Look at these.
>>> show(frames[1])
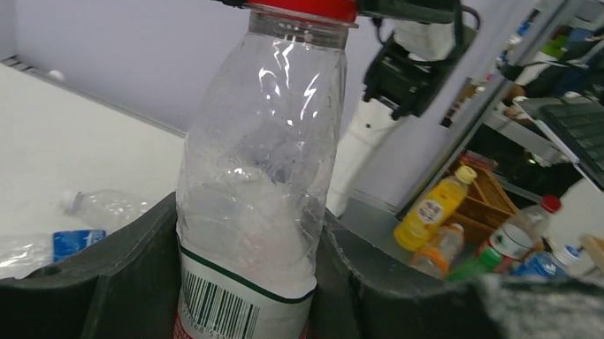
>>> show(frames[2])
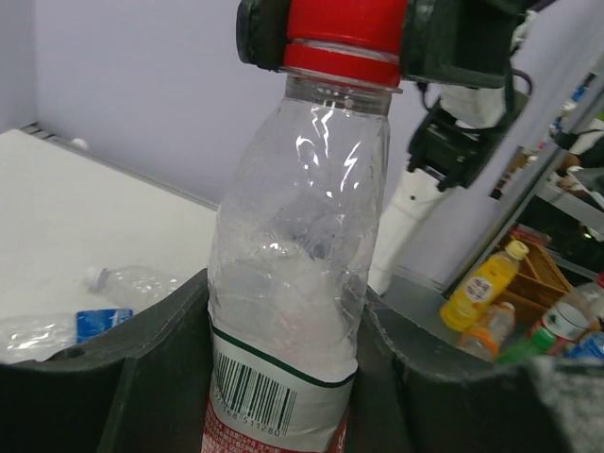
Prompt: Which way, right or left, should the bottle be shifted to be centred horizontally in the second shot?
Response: left

